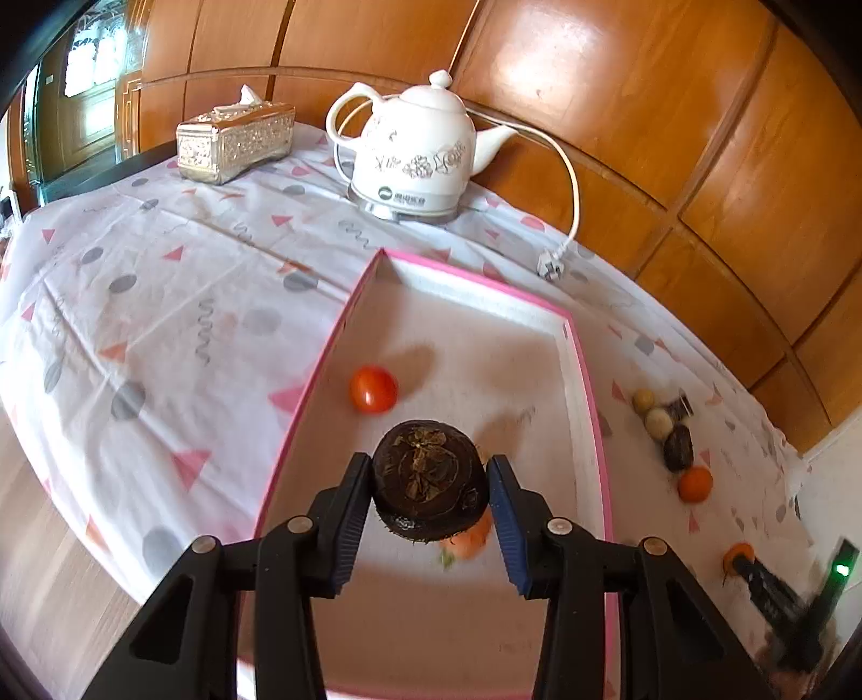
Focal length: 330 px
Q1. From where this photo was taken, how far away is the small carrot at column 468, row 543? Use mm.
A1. Its depth is about 149mm.

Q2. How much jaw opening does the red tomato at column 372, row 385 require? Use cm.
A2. 2.8cm, roughly.

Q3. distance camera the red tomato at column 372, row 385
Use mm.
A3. It's about 185mm away.

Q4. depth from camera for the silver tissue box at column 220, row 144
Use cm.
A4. Close to 29.4cm.

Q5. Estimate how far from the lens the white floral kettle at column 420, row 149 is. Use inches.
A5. Close to 11.9in.

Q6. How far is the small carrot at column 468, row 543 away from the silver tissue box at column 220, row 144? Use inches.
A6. Around 20.2in.

